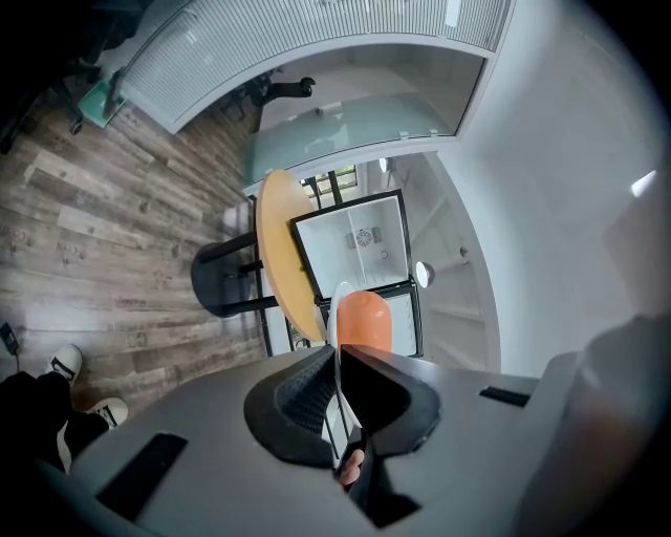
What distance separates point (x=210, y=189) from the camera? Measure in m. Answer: Its depth is about 0.998 m.
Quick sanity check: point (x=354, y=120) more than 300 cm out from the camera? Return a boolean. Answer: False
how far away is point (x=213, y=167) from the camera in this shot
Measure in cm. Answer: Estimated at 102.9 cm.
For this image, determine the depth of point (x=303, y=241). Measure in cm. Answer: Depth: 65.1 cm.
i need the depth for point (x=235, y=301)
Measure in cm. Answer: The camera is 110.4 cm from point (x=235, y=301).
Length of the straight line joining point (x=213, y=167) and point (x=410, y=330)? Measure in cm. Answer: About 187.6 cm apart.
